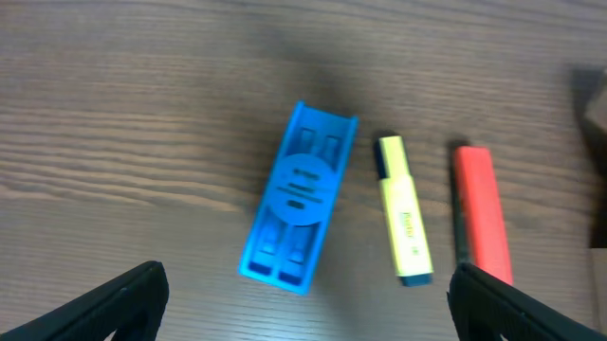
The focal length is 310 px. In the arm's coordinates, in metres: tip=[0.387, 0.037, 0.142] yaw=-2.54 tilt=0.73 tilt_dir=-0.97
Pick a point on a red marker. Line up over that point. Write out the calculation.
Red marker: at (472, 165)
Where the gripper would land: (303, 266)
Error right in the image: about 0.125 m
Error up in the image: about 0.074 m
Image right, in the arm's axes = (cos(yaw), sin(yaw)) = (cos(-2.54), sin(-2.54)) = (-0.824, -0.566)
Image up, in the arm's axes = (-sin(yaw), cos(yaw)) = (0.566, -0.824)
Move = error right * image right + error up * image up = 0.125 * (-0.824, -0.566) + 0.074 * (0.566, -0.824) = (-0.061, -0.132) m
New position = tip + move = (0.387, 0.037) + (-0.061, -0.132) = (0.326, -0.095) m
Length of the move = sqrt((-0.061)^2 + (-0.132)^2) = 0.145 m
Lined up before the move (within 0.02 m)? 0.145 >= 0.02, so no
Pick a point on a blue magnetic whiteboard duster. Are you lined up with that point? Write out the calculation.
Blue magnetic whiteboard duster: at (283, 246)
Where the gripper would land: (303, 266)
Error right in the image: about -0.016 m
Error up in the image: about 0.014 m
Image right, in the arm's axes = (cos(yaw), sin(yaw)) = (cos(-2.54), sin(-2.54)) = (-0.824, -0.566)
Image up, in the arm's axes = (-sin(yaw), cos(yaw)) = (0.566, -0.824)
Move = error right * image right + error up * image up = -0.016 * (-0.824, -0.566) + 0.014 * (0.566, -0.824) = (0.021, -0.002) m
New position = tip + move = (0.387, 0.037) + (0.021, -0.002) = (0.408, 0.035) m
Length of the move = sqrt(0.021^2 + (-0.002)^2) = 0.021 m
Lined up (within 0.02 m)? 0.021 >= 0.02, so no
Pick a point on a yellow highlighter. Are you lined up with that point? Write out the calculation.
Yellow highlighter: at (401, 206)
Where the gripper would land: (303, 266)
Error right in the image: about 0.074 m
Error up in the image: about 0.045 m
Image right, in the arm's axes = (cos(yaw), sin(yaw)) = (cos(-2.54), sin(-2.54)) = (-0.824, -0.566)
Image up, in the arm's axes = (-sin(yaw), cos(yaw)) = (0.566, -0.824)
Move = error right * image right + error up * image up = 0.074 * (-0.824, -0.566) + 0.045 * (0.566, -0.824) = (-0.036, -0.079) m
New position = tip + move = (0.387, 0.037) + (-0.036, -0.079) = (0.351, -0.042) m
Length of the move = sqrt((-0.036)^2 + (-0.079)^2) = 0.087 m
Lined up (within 0.02 m)? 0.087 >= 0.02, so no
